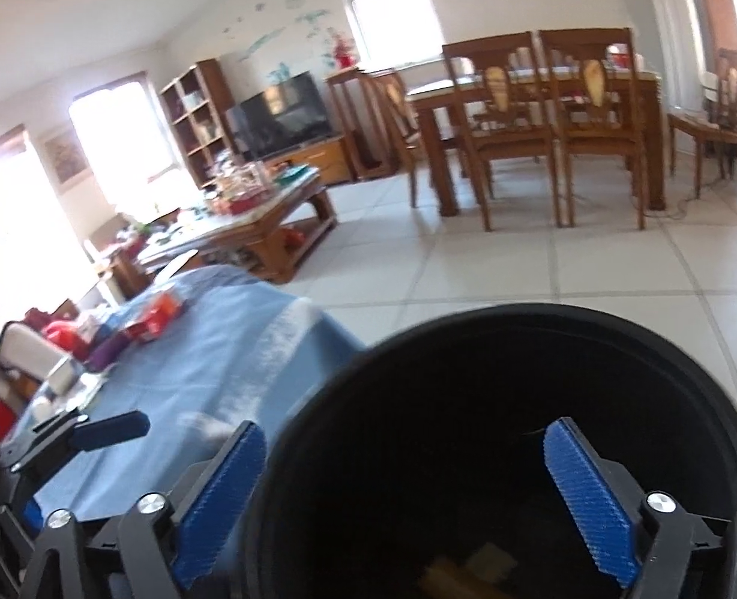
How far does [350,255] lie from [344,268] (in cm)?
15.6

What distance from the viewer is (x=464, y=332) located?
0.814 feet

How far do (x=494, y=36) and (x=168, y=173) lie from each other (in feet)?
14.108

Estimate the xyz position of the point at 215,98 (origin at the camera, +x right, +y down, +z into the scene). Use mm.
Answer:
(-1901, -2468, 3812)

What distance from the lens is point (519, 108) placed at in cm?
161.7

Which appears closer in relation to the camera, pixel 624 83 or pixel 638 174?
pixel 624 83

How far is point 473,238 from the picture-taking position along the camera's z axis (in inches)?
76.94

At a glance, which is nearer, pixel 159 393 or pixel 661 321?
pixel 159 393

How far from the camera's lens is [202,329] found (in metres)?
0.401

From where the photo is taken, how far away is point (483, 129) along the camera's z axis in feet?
5.904

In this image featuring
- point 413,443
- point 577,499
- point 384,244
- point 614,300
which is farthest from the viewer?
point 384,244

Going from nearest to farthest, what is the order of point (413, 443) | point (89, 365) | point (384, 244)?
point (413, 443) < point (89, 365) < point (384, 244)

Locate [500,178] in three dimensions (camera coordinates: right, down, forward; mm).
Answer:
(970, -923, 2571)

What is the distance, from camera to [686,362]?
0.522 ft

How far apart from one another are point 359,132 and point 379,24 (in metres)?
1.223

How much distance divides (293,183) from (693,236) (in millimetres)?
2419

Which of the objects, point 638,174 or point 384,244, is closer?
point 638,174

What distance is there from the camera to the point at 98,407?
1.183 ft

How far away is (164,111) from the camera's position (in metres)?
3.948

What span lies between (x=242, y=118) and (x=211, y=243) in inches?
95.24

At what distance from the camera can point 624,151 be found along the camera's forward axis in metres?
1.475

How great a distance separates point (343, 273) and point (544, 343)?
1.904m

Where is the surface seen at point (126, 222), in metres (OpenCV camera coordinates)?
(-2.718, -0.899, 3.474)
